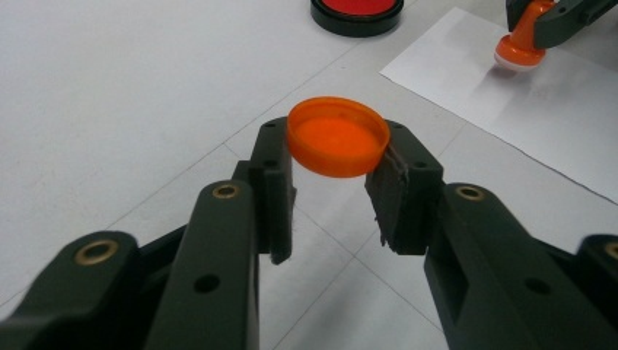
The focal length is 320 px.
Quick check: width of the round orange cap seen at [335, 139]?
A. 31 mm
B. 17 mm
A.
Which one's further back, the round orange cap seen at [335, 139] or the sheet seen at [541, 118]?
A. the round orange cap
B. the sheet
B.
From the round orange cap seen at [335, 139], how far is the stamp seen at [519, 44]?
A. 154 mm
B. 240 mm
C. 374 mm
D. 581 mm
A.
